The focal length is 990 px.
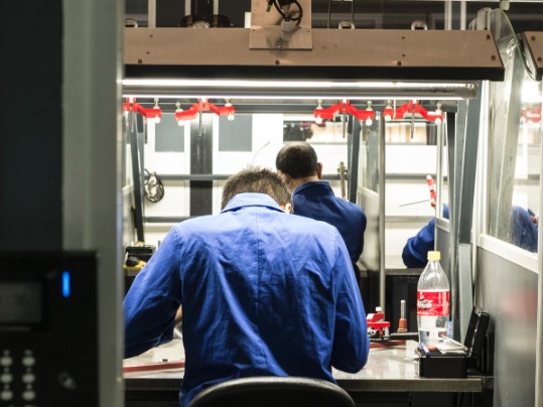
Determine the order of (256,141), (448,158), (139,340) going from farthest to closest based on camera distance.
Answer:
(256,141) > (448,158) > (139,340)

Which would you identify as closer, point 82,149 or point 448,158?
point 82,149

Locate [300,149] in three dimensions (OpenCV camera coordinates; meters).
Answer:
(0.14, -0.26, 4.72)

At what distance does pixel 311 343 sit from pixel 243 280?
233 millimetres

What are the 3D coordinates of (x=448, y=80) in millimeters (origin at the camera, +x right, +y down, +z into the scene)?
(514, -357, 2892)

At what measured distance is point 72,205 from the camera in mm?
1119

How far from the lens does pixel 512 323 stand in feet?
9.51

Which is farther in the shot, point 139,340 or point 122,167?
point 139,340

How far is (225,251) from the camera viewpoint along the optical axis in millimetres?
2460

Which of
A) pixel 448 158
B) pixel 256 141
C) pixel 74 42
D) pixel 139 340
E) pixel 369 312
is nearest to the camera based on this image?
pixel 74 42

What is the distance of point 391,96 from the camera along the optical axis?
322 cm

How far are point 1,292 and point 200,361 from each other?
4.66ft

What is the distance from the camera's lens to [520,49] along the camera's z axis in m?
2.87

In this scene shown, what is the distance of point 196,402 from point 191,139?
12.3ft

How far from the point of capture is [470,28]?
321 centimetres

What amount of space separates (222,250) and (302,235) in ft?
0.69

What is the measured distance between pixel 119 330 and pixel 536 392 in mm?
1777

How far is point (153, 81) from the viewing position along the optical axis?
2.96 m

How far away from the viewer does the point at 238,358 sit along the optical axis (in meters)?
2.43

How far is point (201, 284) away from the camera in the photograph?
8.07 feet

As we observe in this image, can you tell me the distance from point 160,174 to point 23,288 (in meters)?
4.66

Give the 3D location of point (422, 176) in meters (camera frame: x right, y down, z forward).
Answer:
(0.92, -0.16, 6.03)

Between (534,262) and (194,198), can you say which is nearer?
(534,262)
